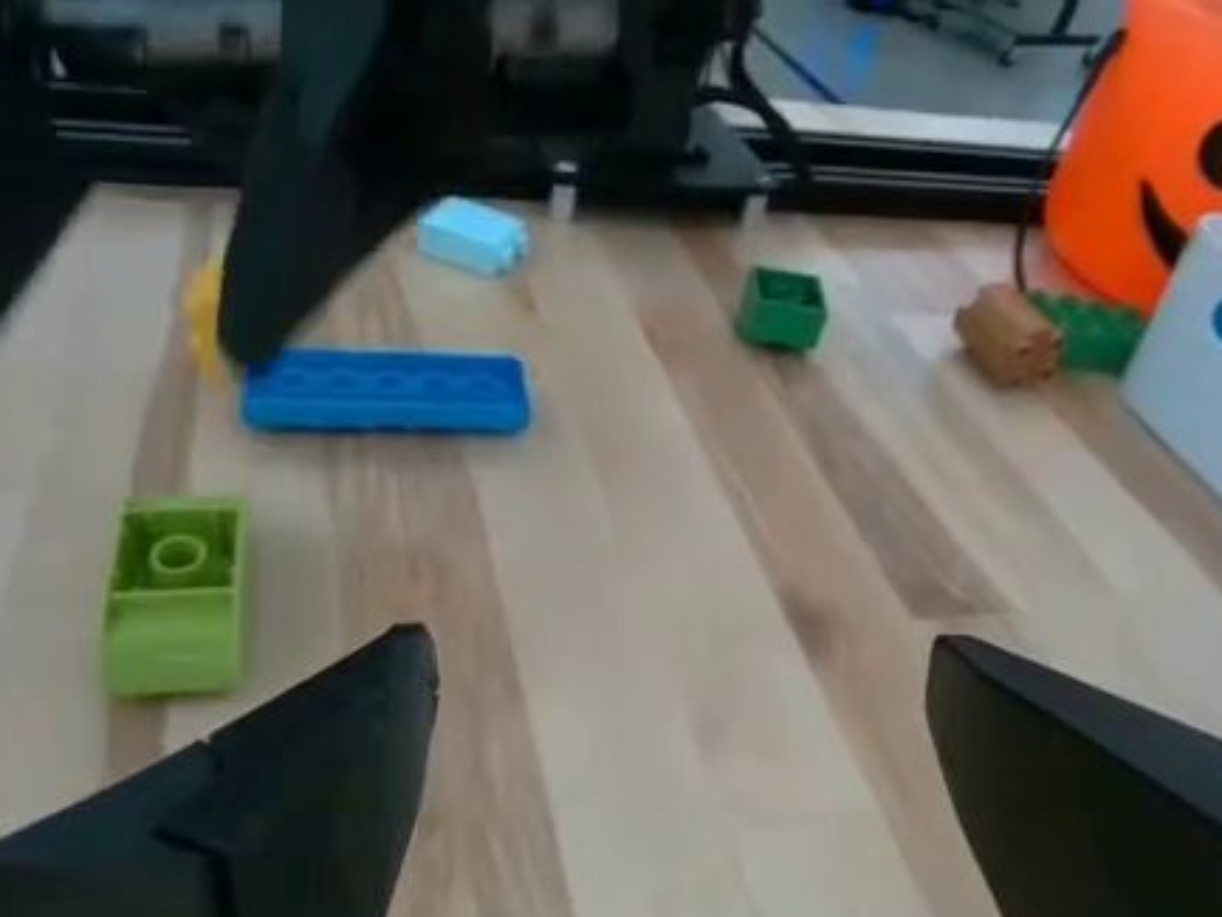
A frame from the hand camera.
Need to know how long the blue block seen at (325, 390) is before moving on. Give it in cm.
=> 9.7 cm end to end.
I'm curious how wide the green block seen at (176, 610) is. Give it in cm.
=> Probably around 3.1 cm.
